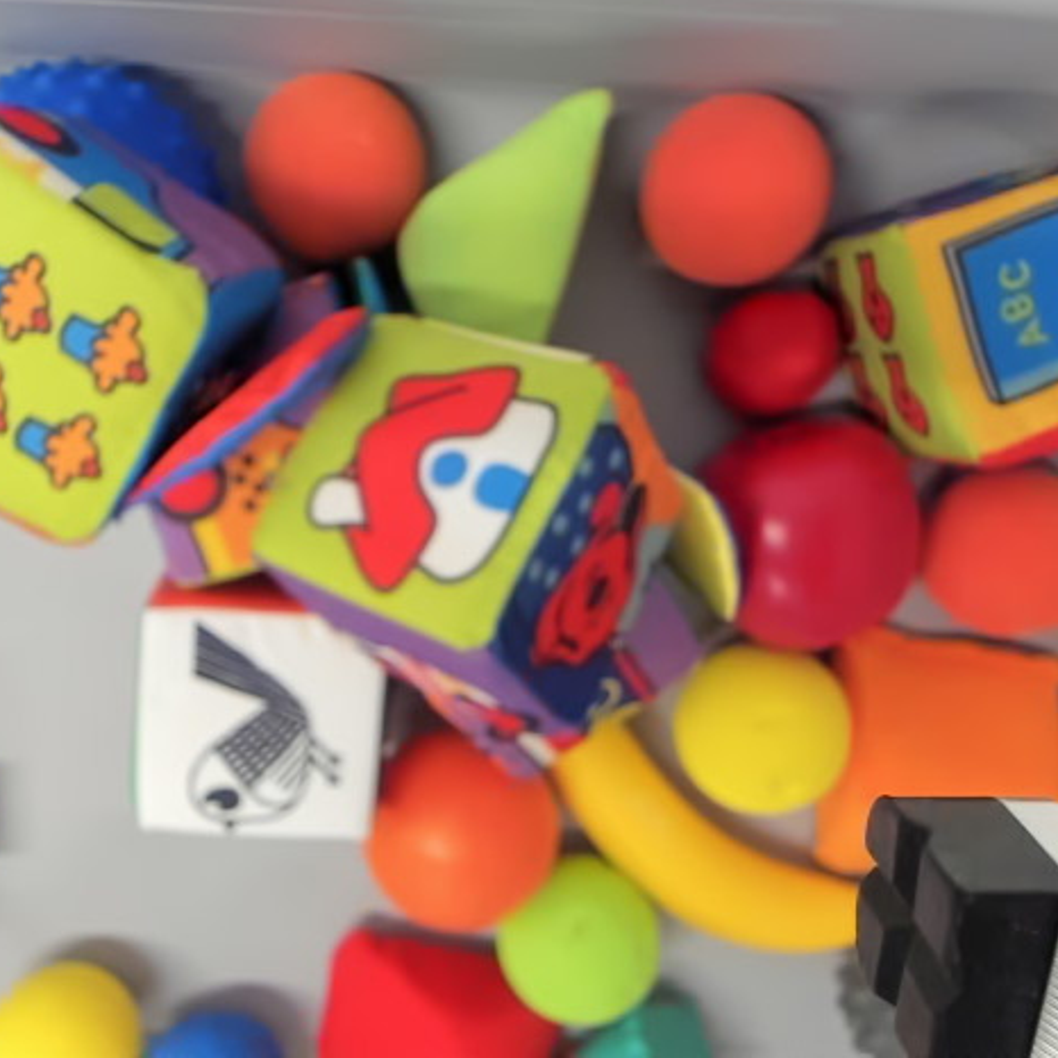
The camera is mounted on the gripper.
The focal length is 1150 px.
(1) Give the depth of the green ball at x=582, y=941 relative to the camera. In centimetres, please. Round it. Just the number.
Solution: 41
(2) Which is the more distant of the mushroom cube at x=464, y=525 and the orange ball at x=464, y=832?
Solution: orange ball
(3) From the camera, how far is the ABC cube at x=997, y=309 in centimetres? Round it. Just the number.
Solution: 35
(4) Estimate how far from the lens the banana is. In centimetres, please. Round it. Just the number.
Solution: 42
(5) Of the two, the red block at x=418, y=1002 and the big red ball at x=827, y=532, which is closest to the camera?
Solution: big red ball
